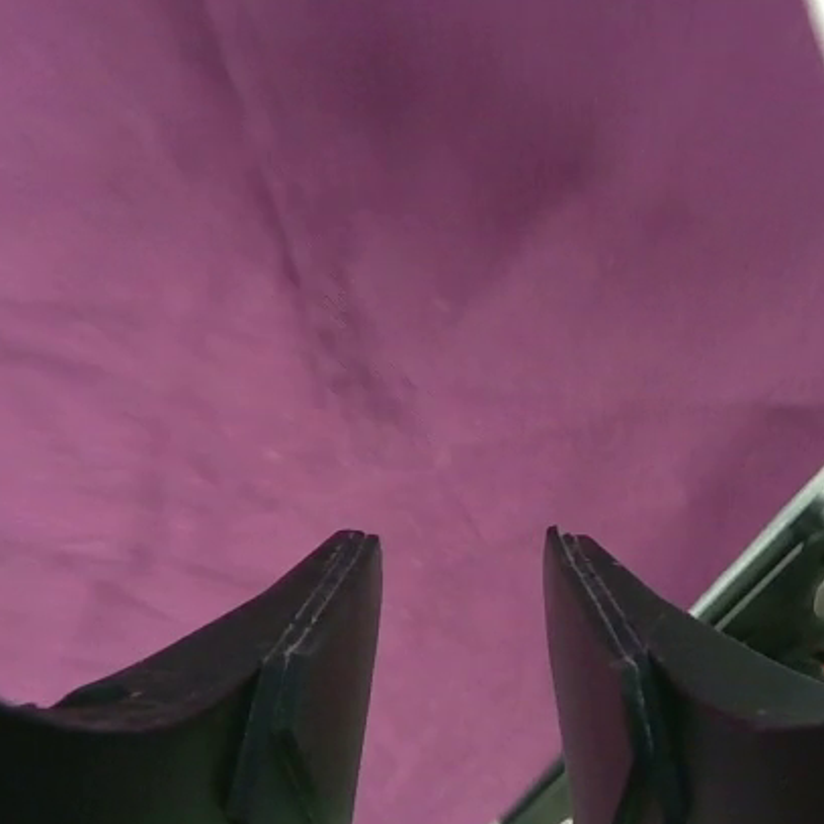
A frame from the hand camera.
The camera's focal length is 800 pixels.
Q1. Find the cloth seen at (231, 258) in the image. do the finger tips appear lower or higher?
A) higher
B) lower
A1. B)

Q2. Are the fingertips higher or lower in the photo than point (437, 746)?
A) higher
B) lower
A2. A)

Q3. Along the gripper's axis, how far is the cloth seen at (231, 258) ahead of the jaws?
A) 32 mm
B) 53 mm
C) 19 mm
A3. B)

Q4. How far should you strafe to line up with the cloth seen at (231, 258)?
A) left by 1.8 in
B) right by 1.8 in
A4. A)

